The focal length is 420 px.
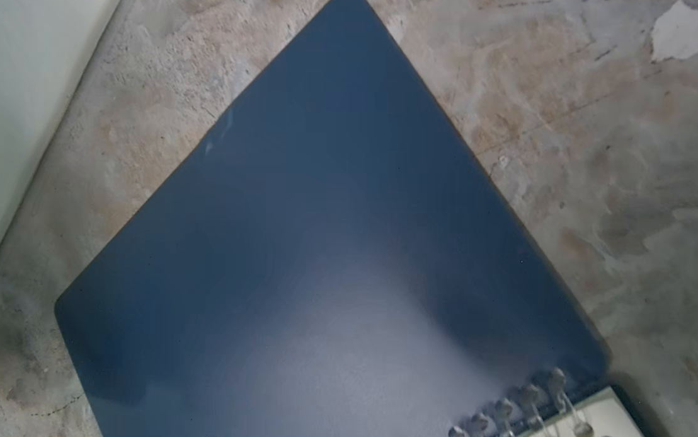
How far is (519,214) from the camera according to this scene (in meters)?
0.130

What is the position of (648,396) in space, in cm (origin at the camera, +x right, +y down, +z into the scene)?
(8.8, 4.8, 11.5)

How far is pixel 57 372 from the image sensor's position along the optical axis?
0.759 feet

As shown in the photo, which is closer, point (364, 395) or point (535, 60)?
point (535, 60)

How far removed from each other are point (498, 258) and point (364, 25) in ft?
0.293

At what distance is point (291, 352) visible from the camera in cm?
16.7

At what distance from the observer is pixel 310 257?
0.535 feet

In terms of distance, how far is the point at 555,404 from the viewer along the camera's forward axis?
0.412 feet

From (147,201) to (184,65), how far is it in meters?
0.058

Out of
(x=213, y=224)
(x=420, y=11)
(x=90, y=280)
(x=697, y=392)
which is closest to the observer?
(x=697, y=392)

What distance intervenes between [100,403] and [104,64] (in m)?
0.148

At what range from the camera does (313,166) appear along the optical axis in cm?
16.2

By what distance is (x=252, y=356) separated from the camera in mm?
175

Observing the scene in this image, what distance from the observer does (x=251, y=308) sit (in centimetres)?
17.5

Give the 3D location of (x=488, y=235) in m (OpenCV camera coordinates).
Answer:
(0.046, 0.005, 0.134)

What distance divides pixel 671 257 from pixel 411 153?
83 millimetres

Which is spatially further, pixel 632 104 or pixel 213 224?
pixel 213 224

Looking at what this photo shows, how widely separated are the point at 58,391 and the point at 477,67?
0.246 meters

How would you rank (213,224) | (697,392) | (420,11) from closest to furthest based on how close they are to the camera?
(697,392) < (420,11) < (213,224)

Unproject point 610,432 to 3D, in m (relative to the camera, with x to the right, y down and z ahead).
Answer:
(0.078, 0.060, 0.119)

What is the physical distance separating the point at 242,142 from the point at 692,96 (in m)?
0.153

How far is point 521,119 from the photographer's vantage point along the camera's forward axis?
0.426 feet

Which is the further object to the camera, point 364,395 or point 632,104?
point 364,395
